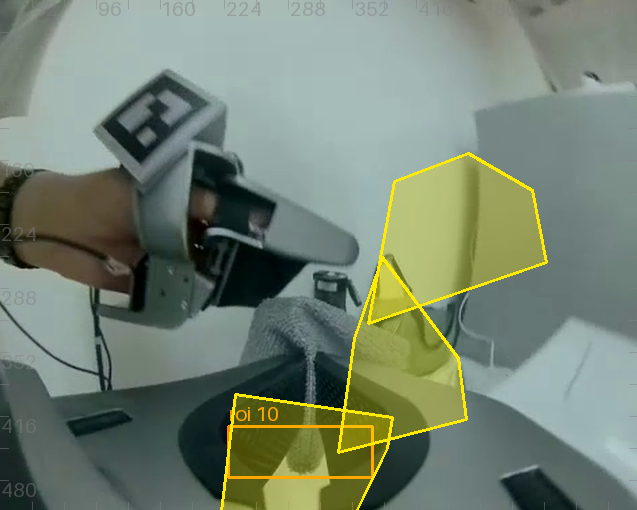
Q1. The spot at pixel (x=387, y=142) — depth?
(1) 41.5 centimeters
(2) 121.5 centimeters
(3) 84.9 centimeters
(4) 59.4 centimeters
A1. 4

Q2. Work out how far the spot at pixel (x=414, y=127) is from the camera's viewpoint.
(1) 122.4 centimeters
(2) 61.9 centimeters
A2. 2

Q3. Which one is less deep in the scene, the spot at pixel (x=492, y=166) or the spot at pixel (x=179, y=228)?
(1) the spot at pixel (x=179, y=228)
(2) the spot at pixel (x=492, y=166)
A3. 1

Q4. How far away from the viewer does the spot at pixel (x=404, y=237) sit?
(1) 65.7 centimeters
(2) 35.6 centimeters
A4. 1

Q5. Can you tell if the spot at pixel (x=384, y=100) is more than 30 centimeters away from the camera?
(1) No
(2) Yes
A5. 2

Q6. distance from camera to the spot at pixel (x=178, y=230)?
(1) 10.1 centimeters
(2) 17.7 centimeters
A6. 1

